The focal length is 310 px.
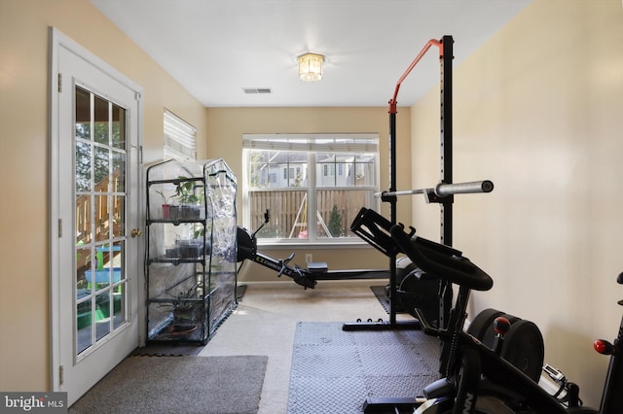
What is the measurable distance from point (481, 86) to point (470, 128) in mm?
337

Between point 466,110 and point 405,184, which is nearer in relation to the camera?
point 466,110

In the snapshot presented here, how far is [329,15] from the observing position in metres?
2.06

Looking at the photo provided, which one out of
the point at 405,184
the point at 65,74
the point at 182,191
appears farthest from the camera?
the point at 405,184

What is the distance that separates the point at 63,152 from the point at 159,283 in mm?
1292

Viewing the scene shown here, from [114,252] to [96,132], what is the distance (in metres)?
0.82

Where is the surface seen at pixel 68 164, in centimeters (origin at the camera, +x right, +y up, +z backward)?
(-135, 24, -174)

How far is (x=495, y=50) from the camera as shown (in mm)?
2289

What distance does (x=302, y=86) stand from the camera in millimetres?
3324

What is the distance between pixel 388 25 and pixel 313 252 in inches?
108

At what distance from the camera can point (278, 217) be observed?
421 cm

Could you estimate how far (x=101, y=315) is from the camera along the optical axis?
208 cm

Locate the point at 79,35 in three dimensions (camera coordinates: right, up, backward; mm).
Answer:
(-1358, 1005, -1833)

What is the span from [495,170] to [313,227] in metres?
2.39

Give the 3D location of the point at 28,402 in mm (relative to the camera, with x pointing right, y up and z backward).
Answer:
(-1353, -938, -1499)

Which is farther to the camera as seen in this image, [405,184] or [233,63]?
[405,184]

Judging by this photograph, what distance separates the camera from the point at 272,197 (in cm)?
421

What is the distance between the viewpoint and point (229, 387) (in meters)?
1.95

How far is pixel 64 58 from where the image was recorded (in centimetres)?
172

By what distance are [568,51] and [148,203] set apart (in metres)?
2.89

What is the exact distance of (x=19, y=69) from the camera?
4.79 ft

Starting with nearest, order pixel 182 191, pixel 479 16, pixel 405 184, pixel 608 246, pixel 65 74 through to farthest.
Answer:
pixel 608 246, pixel 65 74, pixel 479 16, pixel 182 191, pixel 405 184
